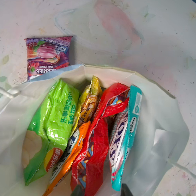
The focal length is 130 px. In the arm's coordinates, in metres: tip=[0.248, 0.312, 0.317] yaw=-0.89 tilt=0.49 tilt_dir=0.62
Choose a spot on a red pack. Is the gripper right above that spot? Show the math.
Red pack: at (97, 148)
Spot straight below the gripper: (95, 153)
Error right in the image ≈ 0.004 m
Error up in the image ≈ 0.006 m
Image right, in the arm's axes = (cos(yaw), sin(yaw)) = (cos(-0.89), sin(-0.89)) = (0.629, -0.777)
Image up, in the arm's axes = (-sin(yaw), cos(yaw)) = (0.777, 0.629)
Move = error right * image right + error up * image up = 0.004 * (0.629, -0.777) + 0.006 * (0.777, 0.629) = (0.007, 0.001) m
Goal = tip + move = (0.248, 0.312) + (0.007, 0.001) = (0.255, 0.313) m
Length of the move = sqrt(0.007^2 + 0.001^2) = 0.007 m
Lined up (within 0.02 m)? 0.007 < 0.02, so yes
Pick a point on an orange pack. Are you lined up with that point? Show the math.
Orange pack: at (69, 156)
Spot straight below the gripper: (95, 153)
Error right in the image ≈ -0.042 m
Error up in the image ≈ -0.006 m
Image right, in the arm's axes = (cos(yaw), sin(yaw)) = (cos(-0.89), sin(-0.89)) = (0.629, -0.777)
Image up, in the arm's axes = (-sin(yaw), cos(yaw)) = (0.777, 0.629)
Move = error right * image right + error up * image up = -0.042 * (0.629, -0.777) + (-0.006) * (0.777, 0.629) = (-0.031, 0.029) m
Goal = tip + move = (0.248, 0.312) + (-0.031, 0.029) = (0.217, 0.341) m
Length of the move = sqrt((-0.031)^2 + 0.029^2) = 0.042 m
Lined up (within 0.02 m)? 0.042 >= 0.02, so no
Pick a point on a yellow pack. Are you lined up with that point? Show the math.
Yellow pack: at (89, 103)
Spot straight below the gripper: (95, 153)
Error right in the image ≈ -0.010 m
Error up in the image ≈ 0.076 m
Image right, in the arm's axes = (cos(yaw), sin(yaw)) = (cos(-0.89), sin(-0.89)) = (0.629, -0.777)
Image up, in the arm's axes = (-sin(yaw), cos(yaw)) = (0.777, 0.629)
Move = error right * image right + error up * image up = -0.010 * (0.629, -0.777) + 0.076 * (0.777, 0.629) = (0.053, 0.056) m
Goal = tip + move = (0.248, 0.312) + (0.053, 0.056) = (0.301, 0.368) m
Length of the move = sqrt(0.053^2 + 0.056^2) = 0.077 m
Lined up (within 0.02 m)? 0.077 >= 0.02, so no
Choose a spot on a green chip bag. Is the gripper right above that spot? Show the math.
Green chip bag: at (51, 124)
Spot straight below the gripper: (95, 153)
Error right in the image ≈ -0.070 m
Error up in the image ≈ 0.042 m
Image right, in the arm's axes = (cos(yaw), sin(yaw)) = (cos(-0.89), sin(-0.89)) = (0.629, -0.777)
Image up, in the arm's axes = (-sin(yaw), cos(yaw)) = (0.777, 0.629)
Move = error right * image right + error up * image up = -0.070 * (0.629, -0.777) + 0.042 * (0.777, 0.629) = (-0.011, 0.081) m
Goal = tip + move = (0.248, 0.312) + (-0.011, 0.081) = (0.237, 0.393) m
Length of the move = sqrt((-0.011)^2 + 0.081^2) = 0.082 m
Lined up (within 0.02 m)? 0.082 >= 0.02, so no
